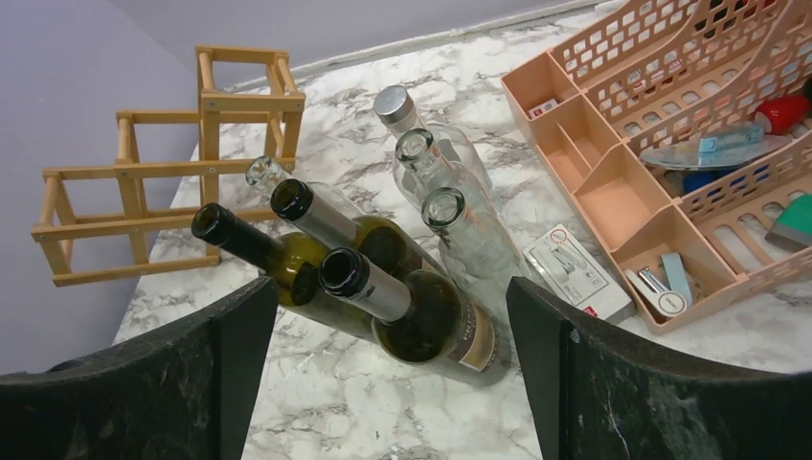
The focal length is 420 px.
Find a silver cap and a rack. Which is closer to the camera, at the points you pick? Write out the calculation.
Silver cap: at (393, 104), depth ≈ 35.5 cm
Rack: at (666, 74), depth ≈ 47.9 cm
Depths: 35.5 < 47.9
Answer: silver cap
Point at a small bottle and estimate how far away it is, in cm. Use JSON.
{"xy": [368, 234], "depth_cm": 32.7}
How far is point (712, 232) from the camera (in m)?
0.418
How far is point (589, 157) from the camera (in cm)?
48.5
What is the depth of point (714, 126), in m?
0.434
